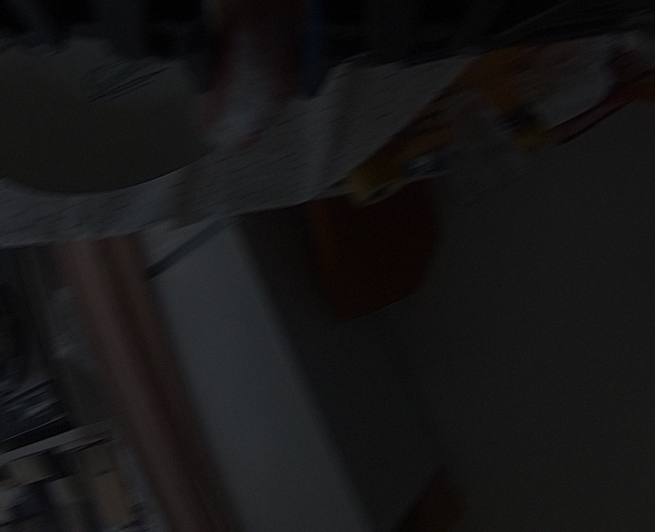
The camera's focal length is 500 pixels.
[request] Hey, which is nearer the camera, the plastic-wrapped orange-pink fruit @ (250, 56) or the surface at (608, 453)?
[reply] the plastic-wrapped orange-pink fruit @ (250, 56)
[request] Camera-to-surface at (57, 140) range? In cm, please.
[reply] 30.2 centimetres
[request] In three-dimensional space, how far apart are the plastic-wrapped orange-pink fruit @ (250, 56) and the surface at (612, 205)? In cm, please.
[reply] 136.7 centimetres
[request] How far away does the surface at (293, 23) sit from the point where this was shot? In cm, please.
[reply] 10.6 centimetres
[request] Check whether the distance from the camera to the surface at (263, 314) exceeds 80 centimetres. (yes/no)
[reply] yes
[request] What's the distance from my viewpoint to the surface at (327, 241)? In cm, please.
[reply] 117.1 centimetres
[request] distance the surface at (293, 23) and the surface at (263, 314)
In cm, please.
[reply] 101.8 centimetres
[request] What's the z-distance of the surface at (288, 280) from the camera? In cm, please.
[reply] 118.7 centimetres
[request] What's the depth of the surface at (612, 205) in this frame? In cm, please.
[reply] 121.0 centimetres
